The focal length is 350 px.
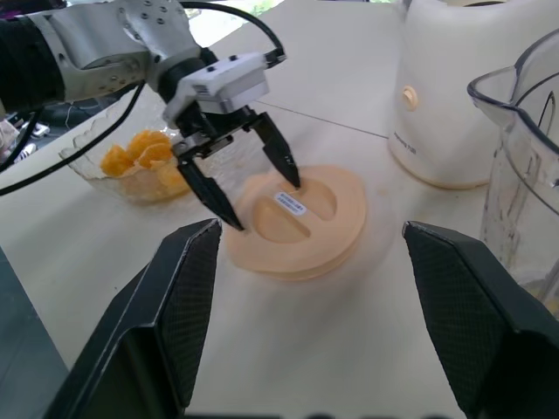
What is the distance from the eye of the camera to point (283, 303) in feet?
0.918

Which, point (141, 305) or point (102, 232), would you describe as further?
point (102, 232)

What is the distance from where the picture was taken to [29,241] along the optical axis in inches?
16.25

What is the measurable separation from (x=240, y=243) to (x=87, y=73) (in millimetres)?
177

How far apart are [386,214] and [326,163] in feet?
0.328

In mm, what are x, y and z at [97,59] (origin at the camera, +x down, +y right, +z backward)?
(-101, -120, -226)

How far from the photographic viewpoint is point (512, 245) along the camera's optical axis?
15.0 centimetres

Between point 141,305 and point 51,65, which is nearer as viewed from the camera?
point 141,305

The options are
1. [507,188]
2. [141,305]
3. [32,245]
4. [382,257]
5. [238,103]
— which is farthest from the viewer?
[32,245]

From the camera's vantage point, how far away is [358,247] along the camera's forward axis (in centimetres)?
30.1

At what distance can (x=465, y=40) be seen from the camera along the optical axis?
238 mm

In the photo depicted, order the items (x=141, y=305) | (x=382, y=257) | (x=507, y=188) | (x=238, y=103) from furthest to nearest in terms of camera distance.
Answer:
1. (x=382, y=257)
2. (x=238, y=103)
3. (x=507, y=188)
4. (x=141, y=305)

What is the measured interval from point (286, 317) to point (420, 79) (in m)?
0.221

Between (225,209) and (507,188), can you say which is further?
(225,209)

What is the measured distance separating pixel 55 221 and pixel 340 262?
1.172 ft

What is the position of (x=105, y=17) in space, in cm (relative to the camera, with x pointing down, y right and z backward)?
(-13.2, -11.7, -23.0)

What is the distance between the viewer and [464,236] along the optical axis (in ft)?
0.258

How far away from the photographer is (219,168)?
428 millimetres

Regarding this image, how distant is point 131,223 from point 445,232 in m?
0.370

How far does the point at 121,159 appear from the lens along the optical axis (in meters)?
0.432

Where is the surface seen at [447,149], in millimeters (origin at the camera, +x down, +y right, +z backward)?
(-54, 148, -298)

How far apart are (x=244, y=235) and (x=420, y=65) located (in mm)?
206

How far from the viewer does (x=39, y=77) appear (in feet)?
0.707
